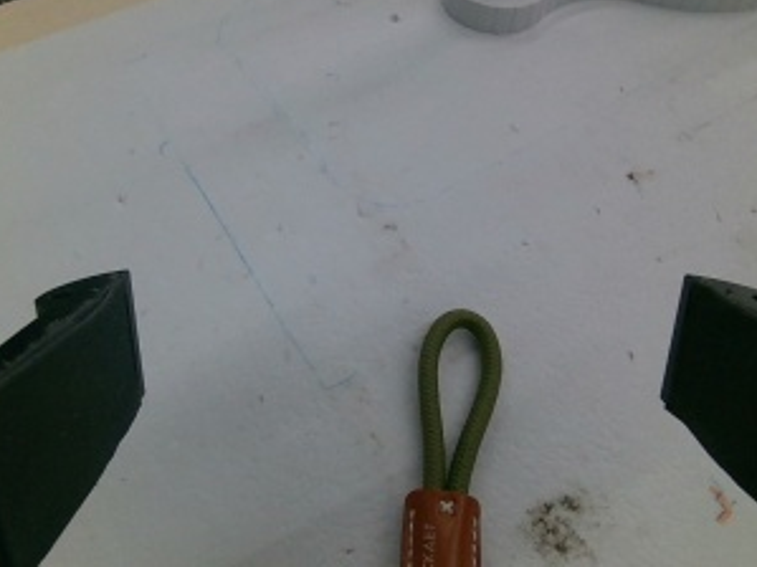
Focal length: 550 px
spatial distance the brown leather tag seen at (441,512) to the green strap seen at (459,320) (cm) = 7
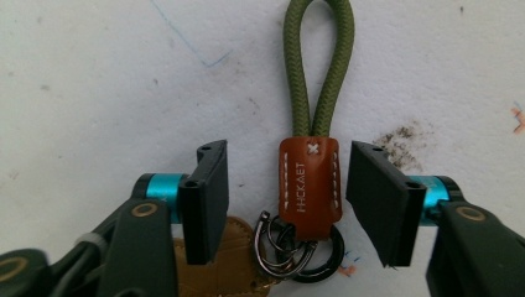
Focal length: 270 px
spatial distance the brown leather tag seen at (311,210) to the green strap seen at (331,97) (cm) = 5
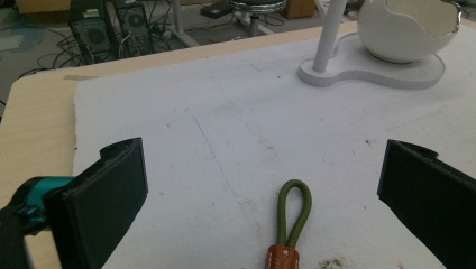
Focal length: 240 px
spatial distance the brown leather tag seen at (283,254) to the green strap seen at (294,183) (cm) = 7
